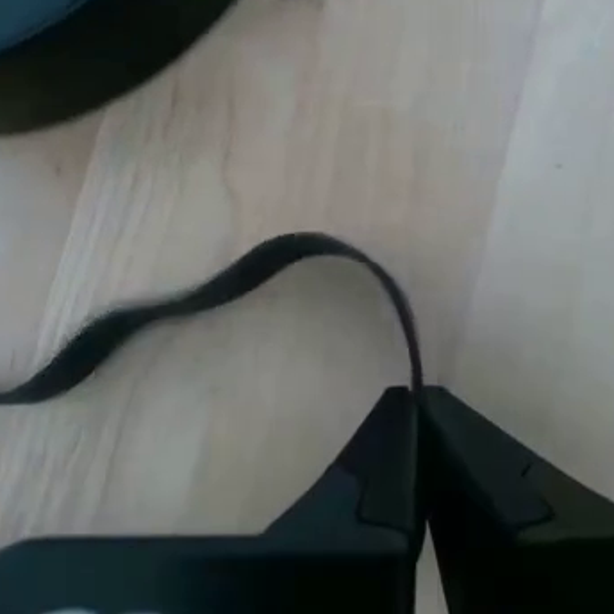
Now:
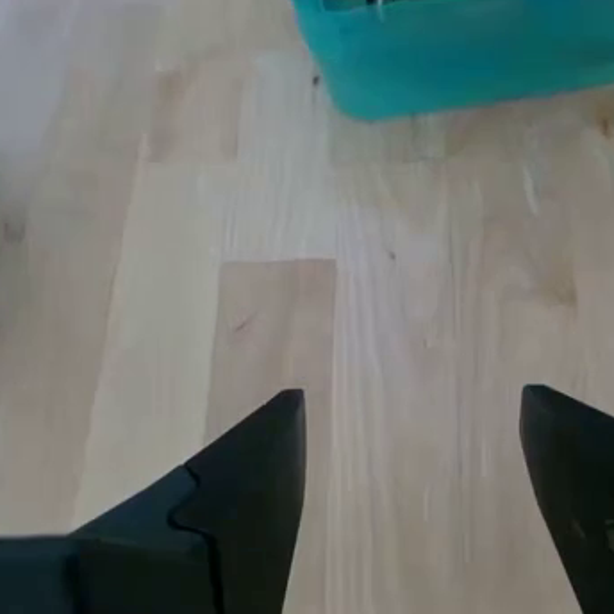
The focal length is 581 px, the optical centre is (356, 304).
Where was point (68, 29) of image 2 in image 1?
out of view
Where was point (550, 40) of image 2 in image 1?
out of view
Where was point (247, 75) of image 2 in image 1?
out of view
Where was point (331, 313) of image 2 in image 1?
out of view
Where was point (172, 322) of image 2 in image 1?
out of view
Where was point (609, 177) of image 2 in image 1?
out of view
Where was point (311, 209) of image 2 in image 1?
out of view
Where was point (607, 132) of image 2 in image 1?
out of view
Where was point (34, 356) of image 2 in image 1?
[395, 41]
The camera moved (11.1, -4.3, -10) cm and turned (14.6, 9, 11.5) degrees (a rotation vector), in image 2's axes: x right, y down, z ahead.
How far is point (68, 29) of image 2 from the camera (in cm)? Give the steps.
Same point in image 1: out of view, so can't triangulate
Estimated depth ≈ 29.8 cm
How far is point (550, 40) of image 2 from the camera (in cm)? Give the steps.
Same point in image 1: out of view, so can't triangulate
Estimated depth ≈ 22.6 cm
